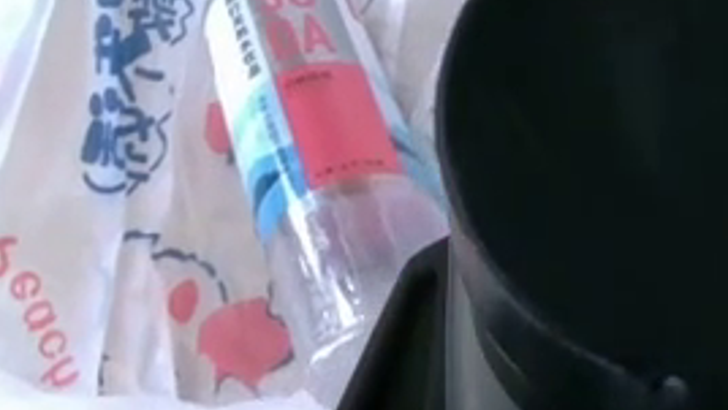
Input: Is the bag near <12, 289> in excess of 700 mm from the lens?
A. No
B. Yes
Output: A
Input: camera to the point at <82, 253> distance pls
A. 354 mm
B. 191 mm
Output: A
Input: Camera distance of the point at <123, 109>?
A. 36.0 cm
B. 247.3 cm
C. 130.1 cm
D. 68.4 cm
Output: A
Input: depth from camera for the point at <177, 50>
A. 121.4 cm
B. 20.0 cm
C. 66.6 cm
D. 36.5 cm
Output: D
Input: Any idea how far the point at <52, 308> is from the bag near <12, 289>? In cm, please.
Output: 1.5 cm
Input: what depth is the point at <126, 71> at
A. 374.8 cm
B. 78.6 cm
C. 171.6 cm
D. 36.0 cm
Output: D
